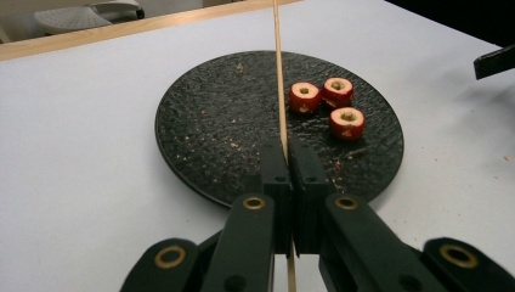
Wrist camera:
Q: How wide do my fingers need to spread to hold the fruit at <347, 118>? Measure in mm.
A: 28 mm
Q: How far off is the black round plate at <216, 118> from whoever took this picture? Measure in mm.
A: 236 mm
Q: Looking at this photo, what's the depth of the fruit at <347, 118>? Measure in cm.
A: 22.7 cm
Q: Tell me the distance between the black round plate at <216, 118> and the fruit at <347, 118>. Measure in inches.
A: 4.5 in
